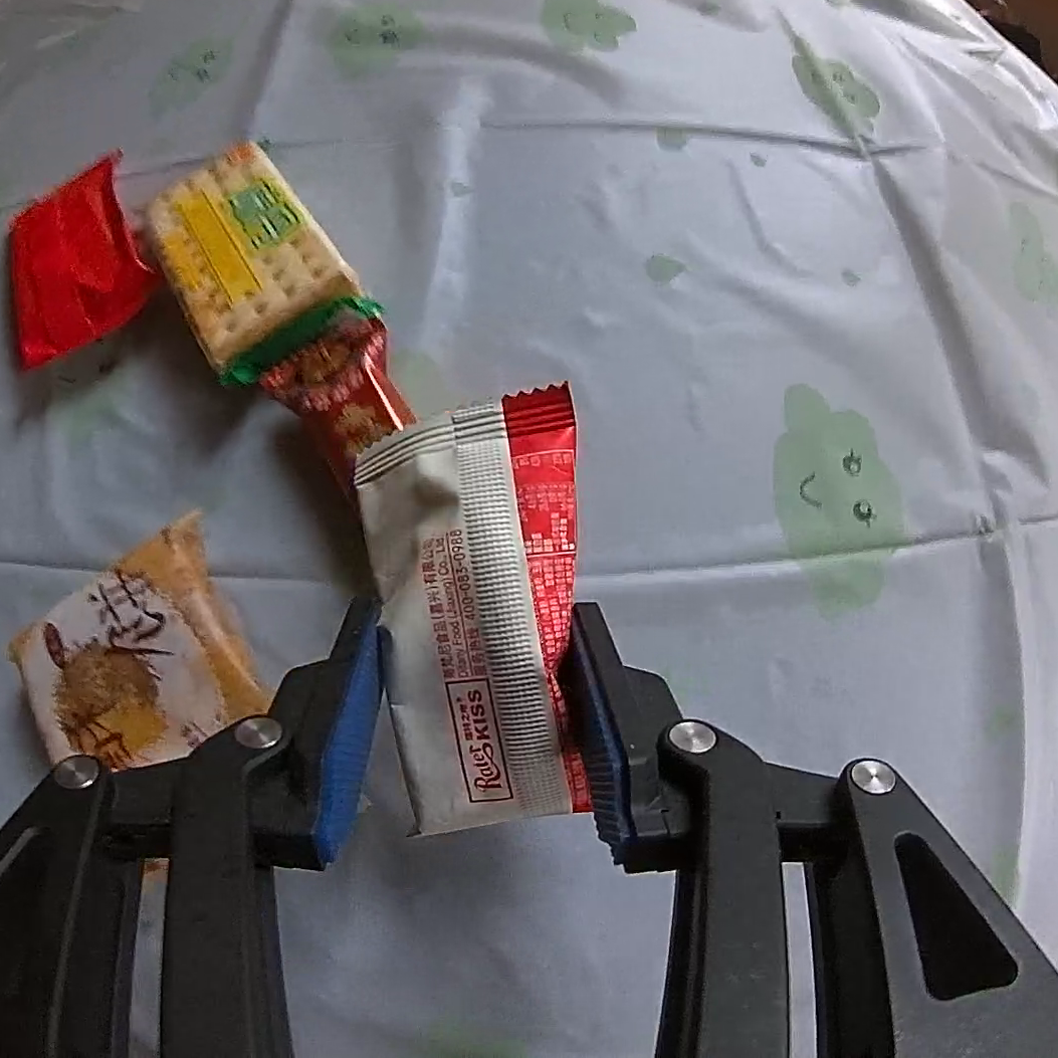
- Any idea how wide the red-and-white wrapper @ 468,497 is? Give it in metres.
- 0.035 m
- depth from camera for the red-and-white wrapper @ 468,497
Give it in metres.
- 0.109 m from the camera.
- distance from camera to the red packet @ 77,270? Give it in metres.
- 0.180 m, roughly.
